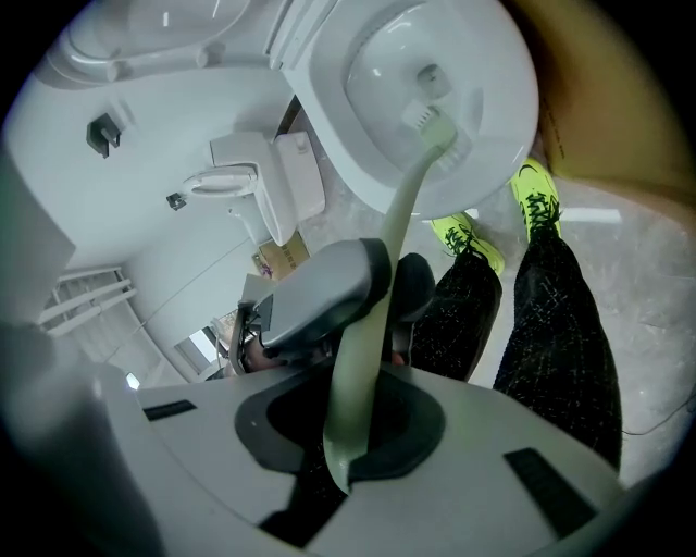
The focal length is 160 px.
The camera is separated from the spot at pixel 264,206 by 41.0 inches.
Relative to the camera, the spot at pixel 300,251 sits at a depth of 73.3 inches.
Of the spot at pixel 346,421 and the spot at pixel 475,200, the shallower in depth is the spot at pixel 346,421.
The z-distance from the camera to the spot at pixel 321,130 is 10.3 inches.
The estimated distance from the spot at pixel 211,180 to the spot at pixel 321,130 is 34.2 inches.
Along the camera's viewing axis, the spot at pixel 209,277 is 89.8 inches out.
